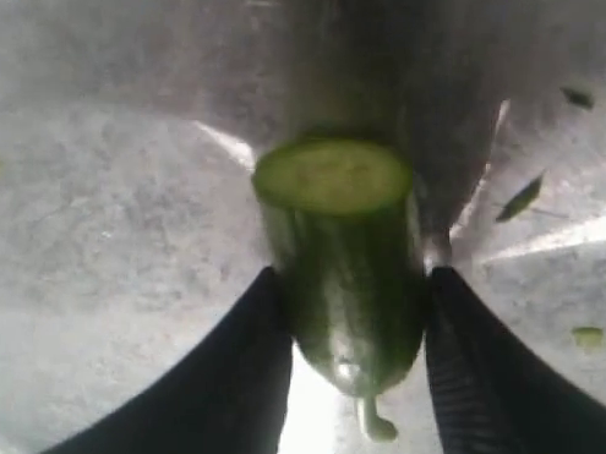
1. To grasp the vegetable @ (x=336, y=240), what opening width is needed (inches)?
about 0.9 in
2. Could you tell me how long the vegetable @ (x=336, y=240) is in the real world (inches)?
about 1.8 in
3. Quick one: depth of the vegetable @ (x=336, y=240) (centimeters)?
about 9.4 cm
